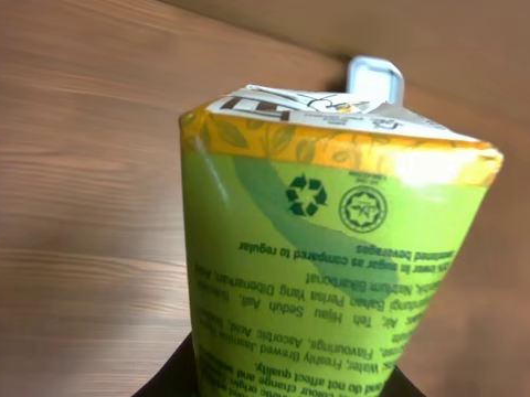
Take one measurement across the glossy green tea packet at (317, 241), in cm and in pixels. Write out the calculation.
Real span ≈ 4.3 cm
Edge pixels: (187, 241), (462, 241)
Span in the image = 462 − 187 = 275 px
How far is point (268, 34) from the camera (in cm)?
58.7
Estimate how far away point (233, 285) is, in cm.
5.6
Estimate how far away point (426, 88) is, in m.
0.69
